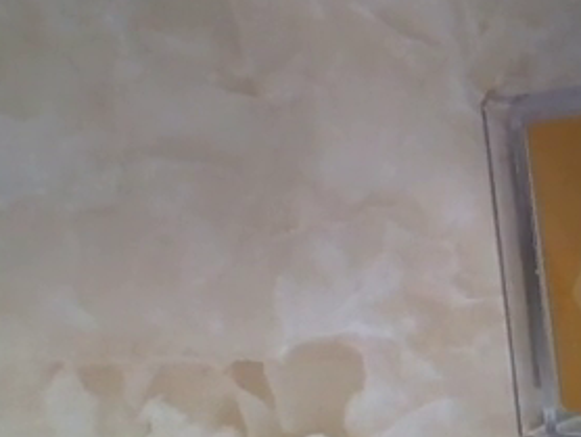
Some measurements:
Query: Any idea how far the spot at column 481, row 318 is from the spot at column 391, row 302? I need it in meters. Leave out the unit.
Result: 0.035
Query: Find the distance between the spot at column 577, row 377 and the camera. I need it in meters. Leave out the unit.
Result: 0.243
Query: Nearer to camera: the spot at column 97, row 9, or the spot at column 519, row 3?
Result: spot at column 97, row 9
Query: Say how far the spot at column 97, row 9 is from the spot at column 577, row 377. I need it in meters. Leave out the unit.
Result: 0.169
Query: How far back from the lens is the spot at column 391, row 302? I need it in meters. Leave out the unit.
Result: 0.224
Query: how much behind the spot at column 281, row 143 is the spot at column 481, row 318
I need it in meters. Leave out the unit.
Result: 0.035
